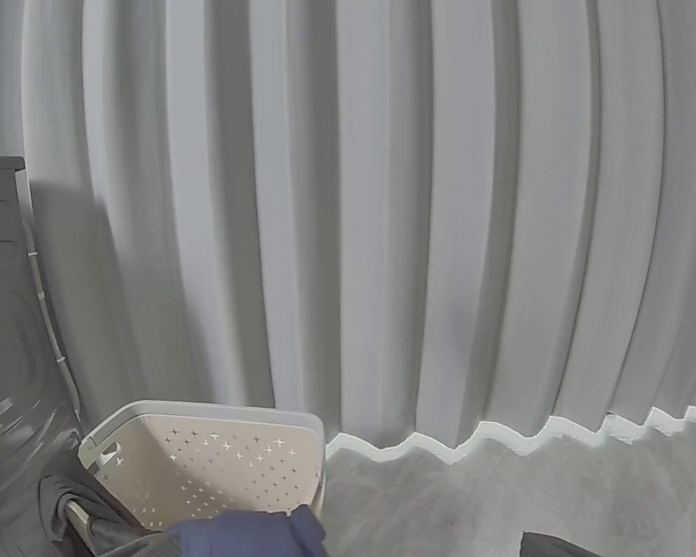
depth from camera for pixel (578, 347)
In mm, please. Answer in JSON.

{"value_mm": 916}

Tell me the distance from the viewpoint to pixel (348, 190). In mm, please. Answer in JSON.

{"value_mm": 829}

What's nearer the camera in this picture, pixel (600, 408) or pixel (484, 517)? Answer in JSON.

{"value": "pixel (484, 517)"}

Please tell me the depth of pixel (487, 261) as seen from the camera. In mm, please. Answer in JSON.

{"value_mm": 789}

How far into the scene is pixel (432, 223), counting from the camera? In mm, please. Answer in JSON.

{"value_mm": 844}

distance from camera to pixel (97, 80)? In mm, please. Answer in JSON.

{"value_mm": 696}

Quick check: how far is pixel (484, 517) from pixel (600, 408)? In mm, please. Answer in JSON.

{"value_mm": 522}

